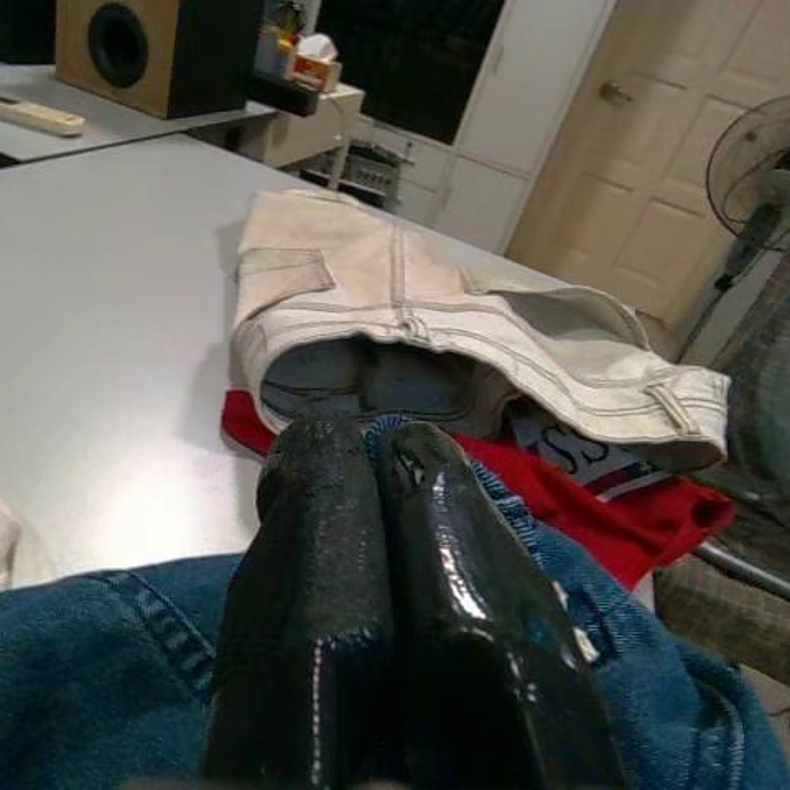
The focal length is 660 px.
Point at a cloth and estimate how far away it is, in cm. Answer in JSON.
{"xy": [348, 305], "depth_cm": 44.9}
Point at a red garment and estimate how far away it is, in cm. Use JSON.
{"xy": [641, 530], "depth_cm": 43.2}
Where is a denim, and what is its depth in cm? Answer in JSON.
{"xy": [73, 682], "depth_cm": 14.4}
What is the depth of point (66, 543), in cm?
33.4
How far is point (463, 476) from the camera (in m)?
0.075
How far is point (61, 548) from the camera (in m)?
0.330
